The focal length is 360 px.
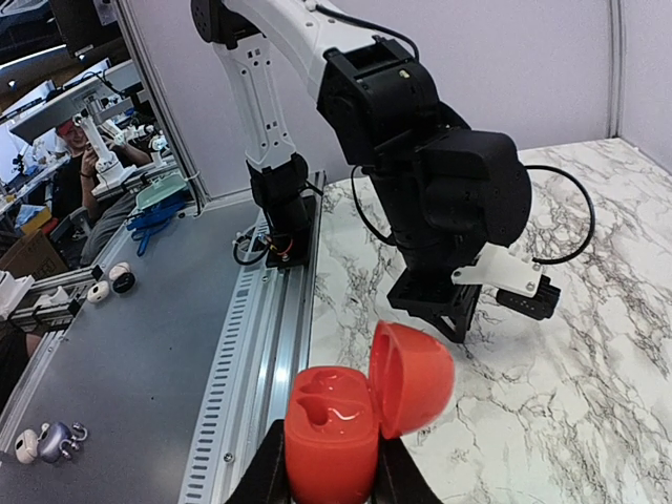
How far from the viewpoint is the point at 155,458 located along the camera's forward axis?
33.1cm

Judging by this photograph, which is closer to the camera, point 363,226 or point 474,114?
point 363,226

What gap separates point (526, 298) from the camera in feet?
0.865

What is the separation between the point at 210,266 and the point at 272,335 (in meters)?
0.226

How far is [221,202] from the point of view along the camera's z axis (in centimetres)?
80.5

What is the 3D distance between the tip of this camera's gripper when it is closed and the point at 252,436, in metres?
0.292

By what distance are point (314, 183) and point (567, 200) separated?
0.500m

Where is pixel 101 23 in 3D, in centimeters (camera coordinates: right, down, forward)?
(-55.4, -55.5, 64.6)

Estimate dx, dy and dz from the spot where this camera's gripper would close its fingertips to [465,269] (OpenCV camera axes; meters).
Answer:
(0.117, -0.035, 0.199)

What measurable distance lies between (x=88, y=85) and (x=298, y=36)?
75.6cm

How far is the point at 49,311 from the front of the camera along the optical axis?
0.597 metres

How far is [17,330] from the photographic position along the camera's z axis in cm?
61.7

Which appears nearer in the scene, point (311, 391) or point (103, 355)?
point (311, 391)

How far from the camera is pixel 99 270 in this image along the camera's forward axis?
0.689 m

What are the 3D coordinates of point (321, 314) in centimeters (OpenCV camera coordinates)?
(-0.7, 8.1, 45.2)

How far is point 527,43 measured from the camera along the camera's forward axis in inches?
23.13

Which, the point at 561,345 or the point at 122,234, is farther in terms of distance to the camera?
the point at 122,234

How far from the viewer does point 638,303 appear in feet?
1.037

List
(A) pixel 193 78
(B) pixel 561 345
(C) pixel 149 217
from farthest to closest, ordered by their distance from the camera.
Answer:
(C) pixel 149 217, (A) pixel 193 78, (B) pixel 561 345

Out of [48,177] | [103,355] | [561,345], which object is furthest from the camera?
[48,177]

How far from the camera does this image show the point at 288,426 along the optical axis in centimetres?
6.9

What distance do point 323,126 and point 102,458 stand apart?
0.706 meters

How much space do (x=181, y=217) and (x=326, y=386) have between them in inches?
31.54

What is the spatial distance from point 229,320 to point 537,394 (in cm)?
39.4

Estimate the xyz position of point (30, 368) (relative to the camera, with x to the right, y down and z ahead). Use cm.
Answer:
(-56.2, 22.4, 50.1)

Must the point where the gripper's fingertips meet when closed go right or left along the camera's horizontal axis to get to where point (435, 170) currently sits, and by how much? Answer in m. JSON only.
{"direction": "right", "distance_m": 0.071}

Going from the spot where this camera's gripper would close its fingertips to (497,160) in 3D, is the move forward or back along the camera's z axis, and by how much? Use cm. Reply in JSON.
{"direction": "forward", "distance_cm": 10.1}
